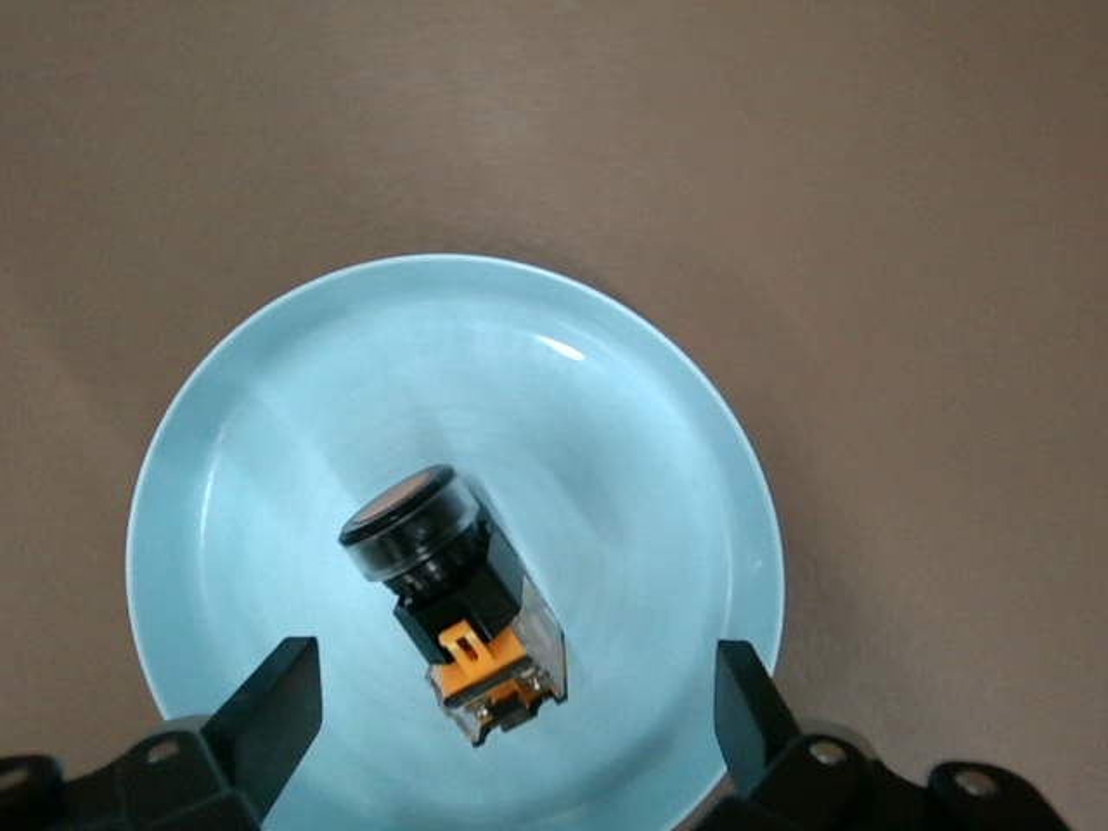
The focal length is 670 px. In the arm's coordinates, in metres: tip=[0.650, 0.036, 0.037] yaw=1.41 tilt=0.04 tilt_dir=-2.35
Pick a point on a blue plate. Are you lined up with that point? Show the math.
Blue plate: at (502, 371)
Going straight down, the gripper lands at: (520, 662)
Gap right in the image: about -0.006 m
Gap up in the image: about 0.075 m
Image right, in the arm's axes = (cos(yaw), sin(yaw)) = (cos(1.41), sin(1.41)) = (0.160, 0.987)
Image up, in the arm's axes = (-sin(yaw), cos(yaw)) = (-0.987, 0.160)
Move = gap right * image right + gap up * image up = -0.006 * (0.160, 0.987) + 0.075 * (-0.987, 0.160) = (-0.075, 0.006) m
Target = tip + move = (0.650, 0.036) + (-0.075, 0.006) = (0.575, 0.042) m
Length of the move = sqrt((-0.075)^2 + 0.006^2) = 0.075 m
Lined up (within 0.02 m)? 0.075 >= 0.02, so no
